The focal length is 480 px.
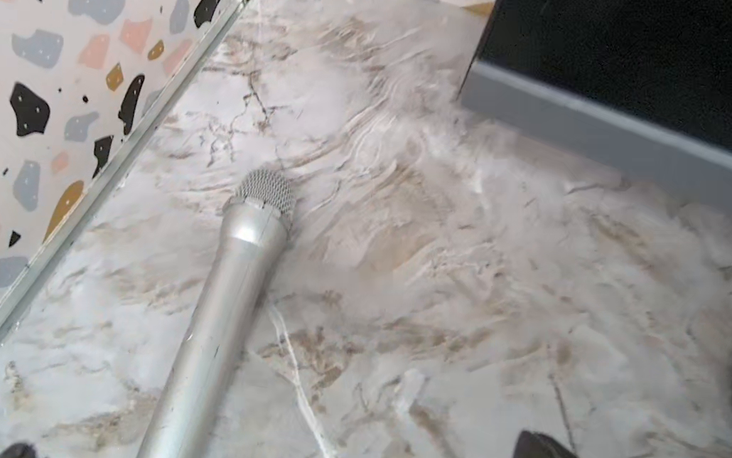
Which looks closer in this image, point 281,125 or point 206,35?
point 281,125

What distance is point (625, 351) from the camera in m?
0.343

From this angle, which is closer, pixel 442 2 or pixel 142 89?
pixel 142 89

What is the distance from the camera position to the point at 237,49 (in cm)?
44.9

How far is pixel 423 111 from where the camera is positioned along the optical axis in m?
0.430

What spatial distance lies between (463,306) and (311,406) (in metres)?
0.120

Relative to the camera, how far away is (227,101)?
413mm

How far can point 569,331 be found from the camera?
344mm

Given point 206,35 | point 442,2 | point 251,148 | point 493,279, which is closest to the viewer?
point 493,279

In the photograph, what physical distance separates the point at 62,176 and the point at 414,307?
301 millimetres

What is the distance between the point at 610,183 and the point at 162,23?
0.414 metres

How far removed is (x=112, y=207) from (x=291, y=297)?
15.9 centimetres

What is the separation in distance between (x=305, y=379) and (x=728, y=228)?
331 millimetres

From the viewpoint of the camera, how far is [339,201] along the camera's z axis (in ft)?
1.212

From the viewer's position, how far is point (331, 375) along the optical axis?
12.00 inches

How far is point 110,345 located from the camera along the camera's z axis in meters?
0.291

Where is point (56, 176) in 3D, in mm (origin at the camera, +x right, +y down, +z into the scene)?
(-259, -40, 359)

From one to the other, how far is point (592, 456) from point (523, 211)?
0.156m

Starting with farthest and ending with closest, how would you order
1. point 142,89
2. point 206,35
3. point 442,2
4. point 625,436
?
point 442,2 > point 206,35 > point 142,89 > point 625,436

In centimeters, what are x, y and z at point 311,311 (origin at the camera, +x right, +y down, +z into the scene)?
(-3.9, 5.1, 32.2)

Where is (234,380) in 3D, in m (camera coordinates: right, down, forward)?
(-0.083, 0.087, 0.292)

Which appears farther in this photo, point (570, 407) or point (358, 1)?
point (358, 1)

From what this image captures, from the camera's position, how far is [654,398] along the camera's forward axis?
33.0 cm
